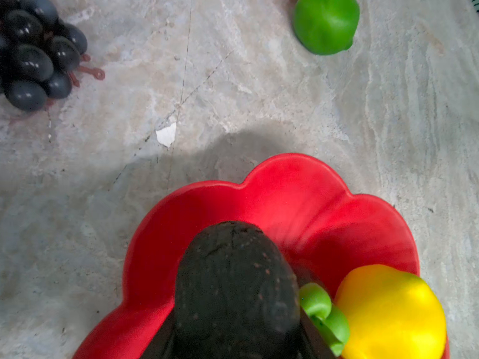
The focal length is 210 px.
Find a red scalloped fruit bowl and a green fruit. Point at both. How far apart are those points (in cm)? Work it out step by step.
Red scalloped fruit bowl: at (334, 231), depth ≈ 18.2 cm
Green fruit: at (326, 20), depth ≈ 19.6 cm
Offset in the image plane ≈ 18.2 cm
Depth offset = 19.6 - 18.2 = 1.4 cm
Total distance = √(offset in the image plane² + depth offset²) = √(18.2² + 1.4²) = 18.3 cm
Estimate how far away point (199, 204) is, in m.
0.129
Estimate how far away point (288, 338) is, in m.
0.070
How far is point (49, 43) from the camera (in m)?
0.130
